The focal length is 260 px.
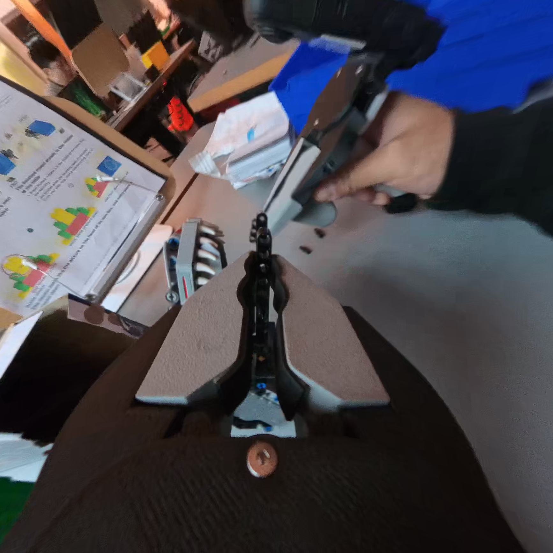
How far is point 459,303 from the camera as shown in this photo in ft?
0.683

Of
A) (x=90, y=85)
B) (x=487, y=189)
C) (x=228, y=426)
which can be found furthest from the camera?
(x=90, y=85)

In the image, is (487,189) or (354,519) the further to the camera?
(487,189)

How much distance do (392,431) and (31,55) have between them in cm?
309.6

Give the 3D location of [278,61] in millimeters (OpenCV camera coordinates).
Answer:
(0, -445, 544)

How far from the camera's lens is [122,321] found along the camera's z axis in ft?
0.850

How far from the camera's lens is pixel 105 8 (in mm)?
3996

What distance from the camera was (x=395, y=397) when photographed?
66 mm

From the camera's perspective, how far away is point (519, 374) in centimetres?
17.1

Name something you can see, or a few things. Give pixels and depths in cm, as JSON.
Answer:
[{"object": "grey lego sub-assembly", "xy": [191, 259], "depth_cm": 13.6}, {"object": "grey tabletop", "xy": [422, 305], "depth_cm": 21.9}, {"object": "black lego assembly", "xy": [261, 236], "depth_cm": 12.8}, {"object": "stand", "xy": [59, 186], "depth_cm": 36.4}]

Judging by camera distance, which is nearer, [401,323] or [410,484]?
[410,484]

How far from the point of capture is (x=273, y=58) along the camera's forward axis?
544mm

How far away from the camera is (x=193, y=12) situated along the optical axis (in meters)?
0.710

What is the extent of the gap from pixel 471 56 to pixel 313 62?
0.816ft

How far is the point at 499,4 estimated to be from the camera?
0.732 feet

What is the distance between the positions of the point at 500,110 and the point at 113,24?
6.030 meters

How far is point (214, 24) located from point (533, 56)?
80.1 centimetres

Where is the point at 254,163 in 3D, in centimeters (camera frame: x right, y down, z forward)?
(-4.0, -19.0, 43.6)
